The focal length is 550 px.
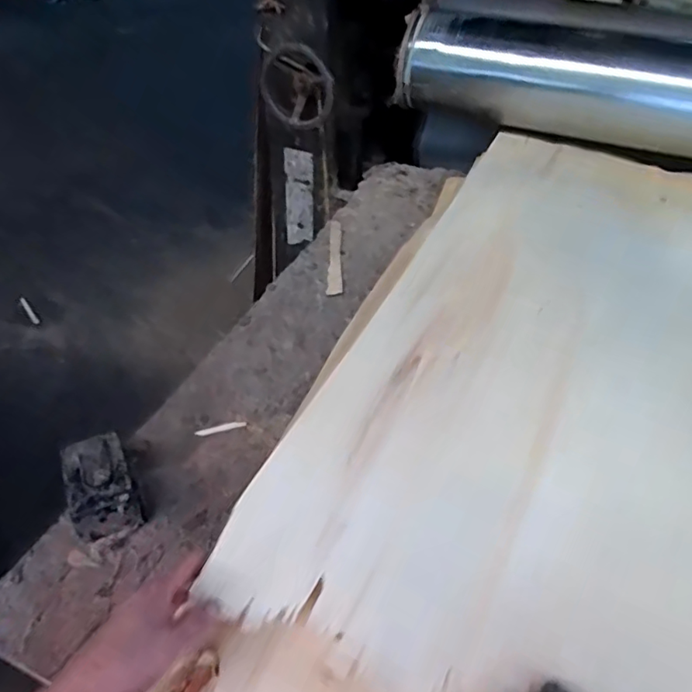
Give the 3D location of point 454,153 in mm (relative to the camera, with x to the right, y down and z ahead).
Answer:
(288, -512, 1461)

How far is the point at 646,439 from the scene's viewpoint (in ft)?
1.970

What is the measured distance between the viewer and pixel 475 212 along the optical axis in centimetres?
92.0

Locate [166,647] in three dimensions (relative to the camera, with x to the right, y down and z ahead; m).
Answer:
(-0.124, 0.208, 0.380)

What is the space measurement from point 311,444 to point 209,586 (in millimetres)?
169

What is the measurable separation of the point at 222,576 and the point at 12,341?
186.2 centimetres

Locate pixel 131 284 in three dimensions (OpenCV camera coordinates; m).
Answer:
(-0.792, -0.228, 2.030)

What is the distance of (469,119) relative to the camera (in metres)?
1.408

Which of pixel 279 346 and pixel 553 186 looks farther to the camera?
pixel 553 186

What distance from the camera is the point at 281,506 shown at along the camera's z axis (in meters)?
0.518

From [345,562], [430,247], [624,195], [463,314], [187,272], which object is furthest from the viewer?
[187,272]

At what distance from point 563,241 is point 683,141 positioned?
479 mm

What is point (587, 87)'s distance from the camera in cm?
113.5

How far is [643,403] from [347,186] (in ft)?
3.005

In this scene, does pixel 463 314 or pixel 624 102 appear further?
pixel 624 102

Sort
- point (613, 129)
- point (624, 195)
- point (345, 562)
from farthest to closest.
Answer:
point (613, 129) > point (624, 195) > point (345, 562)

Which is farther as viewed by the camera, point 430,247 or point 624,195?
point 624,195

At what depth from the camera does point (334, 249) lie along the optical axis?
3.498 feet

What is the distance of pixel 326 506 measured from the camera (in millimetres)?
521

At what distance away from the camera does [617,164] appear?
3.729 ft

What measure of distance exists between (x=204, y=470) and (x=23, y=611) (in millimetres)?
237

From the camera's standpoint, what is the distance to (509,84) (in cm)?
116.8

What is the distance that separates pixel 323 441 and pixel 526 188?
69.3cm
